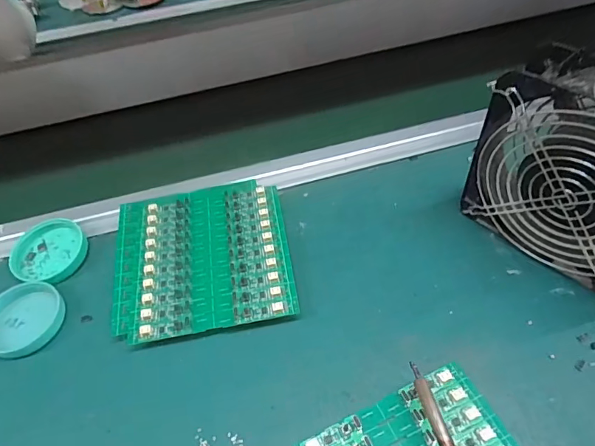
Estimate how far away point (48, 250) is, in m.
0.392
